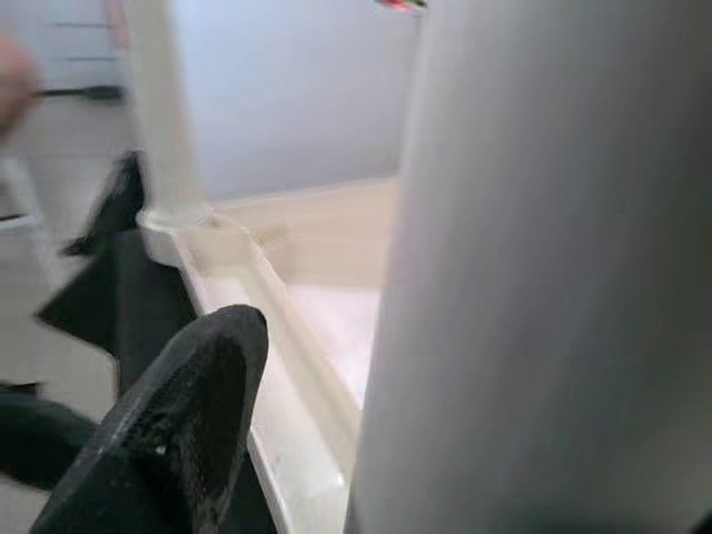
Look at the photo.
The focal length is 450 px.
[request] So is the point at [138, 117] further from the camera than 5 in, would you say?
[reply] Yes.
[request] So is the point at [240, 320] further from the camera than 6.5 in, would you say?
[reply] No.
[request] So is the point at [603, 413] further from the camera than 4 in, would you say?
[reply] No.
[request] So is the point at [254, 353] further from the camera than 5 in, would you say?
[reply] No.
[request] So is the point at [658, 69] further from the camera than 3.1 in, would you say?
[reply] No.
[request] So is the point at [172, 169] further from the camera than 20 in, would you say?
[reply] No.
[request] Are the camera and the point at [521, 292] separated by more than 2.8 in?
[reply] No.
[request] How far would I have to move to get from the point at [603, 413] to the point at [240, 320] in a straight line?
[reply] Looks like 2.4 in.
